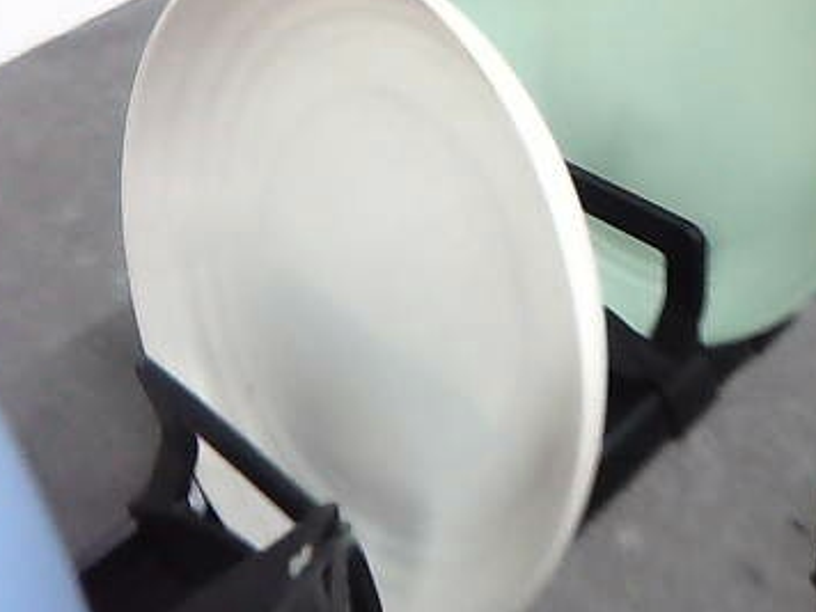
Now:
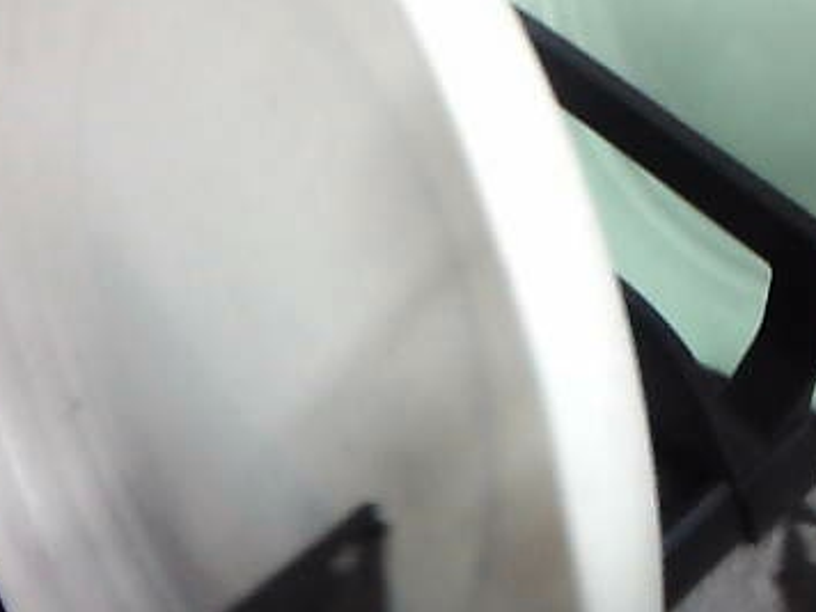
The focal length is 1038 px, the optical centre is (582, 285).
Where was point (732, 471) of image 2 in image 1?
[660, 385]
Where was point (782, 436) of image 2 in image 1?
[687, 362]
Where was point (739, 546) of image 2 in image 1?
[671, 441]
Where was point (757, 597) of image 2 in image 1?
[685, 467]
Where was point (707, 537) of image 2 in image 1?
[646, 428]
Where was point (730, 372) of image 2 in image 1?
[652, 330]
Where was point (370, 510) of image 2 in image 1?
on the gripper
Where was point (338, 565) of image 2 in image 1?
on the gripper
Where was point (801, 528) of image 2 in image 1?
on the gripper
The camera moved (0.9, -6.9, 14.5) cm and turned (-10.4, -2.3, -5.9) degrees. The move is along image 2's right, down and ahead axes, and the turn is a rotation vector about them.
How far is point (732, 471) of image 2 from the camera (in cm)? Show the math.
Match in image 1: (660, 385)
Lens distortion: small
Corrected for the turn = (660, 385) rotated by (10.4, 2.3, 5.9) degrees = (701, 206)
Shift in y = 206 - 471 = -265 px
Pixels from centre = 206 - 285 = -79 px
Depth = (focal length * move down - pixels from centre * move ahead) / shift = (1038 * (-6.9) - (-79) * 14.5) / (-265) = (-7162.2 - (-1145.5)) / (-265) = -6016.7 / (-265) = 22.7 cm
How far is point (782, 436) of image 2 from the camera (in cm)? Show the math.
Match in image 1: (687, 362)
Lens distortion: small
Corrected for the turn = (687, 362) rotated by (10.4, 2.3, 5.9) degrees = (731, 186)
Shift in y = 186 - 436 = -250 px
Pixels from centre = 186 - 285 = -99 px
Depth = (focal length * move down - pixels from centre * move ahead) / shift = (1038 * (-6.9) - (-99) * 14.5) / (-250) = (-7162.2 - (-1435.5)) / (-250) = -5726.7 / (-250) = 22.9 cm
